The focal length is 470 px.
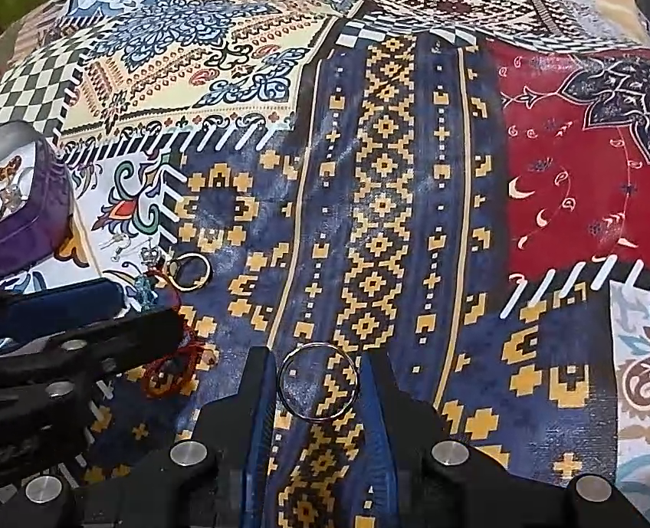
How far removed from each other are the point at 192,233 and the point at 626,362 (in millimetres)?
183

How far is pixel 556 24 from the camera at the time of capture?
37.1cm

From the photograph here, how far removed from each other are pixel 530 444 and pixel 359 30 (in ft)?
0.793

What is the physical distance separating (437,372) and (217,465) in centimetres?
8.3

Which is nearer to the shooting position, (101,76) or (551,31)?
(101,76)

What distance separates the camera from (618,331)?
0.359 feet

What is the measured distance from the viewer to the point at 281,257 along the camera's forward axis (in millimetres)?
204

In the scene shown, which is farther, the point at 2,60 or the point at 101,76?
the point at 2,60

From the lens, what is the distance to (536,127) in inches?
7.34

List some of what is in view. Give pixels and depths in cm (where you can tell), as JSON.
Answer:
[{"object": "patchwork bedspread", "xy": [385, 171], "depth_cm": 20.1}, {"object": "silver ring", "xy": [317, 383]}]

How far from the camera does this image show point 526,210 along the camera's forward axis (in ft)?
0.527

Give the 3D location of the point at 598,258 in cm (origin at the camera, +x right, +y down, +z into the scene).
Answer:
(8.3, -0.1, 12.6)

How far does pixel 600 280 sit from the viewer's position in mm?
120

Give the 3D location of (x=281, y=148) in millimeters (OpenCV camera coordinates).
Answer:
(-20, -53, 213)

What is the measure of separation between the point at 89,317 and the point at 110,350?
0.186 ft

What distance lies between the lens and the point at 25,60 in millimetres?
321

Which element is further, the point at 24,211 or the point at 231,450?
the point at 24,211

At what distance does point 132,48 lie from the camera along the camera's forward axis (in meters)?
0.269
